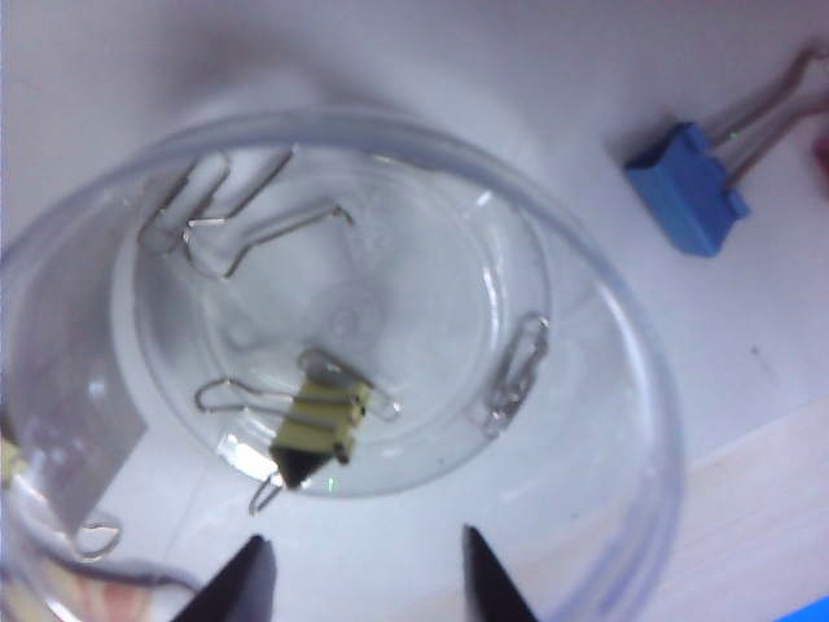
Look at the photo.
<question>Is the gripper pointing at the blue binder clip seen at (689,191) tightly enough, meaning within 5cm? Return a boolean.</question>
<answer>False</answer>
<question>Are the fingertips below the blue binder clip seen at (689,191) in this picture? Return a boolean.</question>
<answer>True.</answer>
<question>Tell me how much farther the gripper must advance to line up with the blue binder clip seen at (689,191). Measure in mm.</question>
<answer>~61mm.</answer>
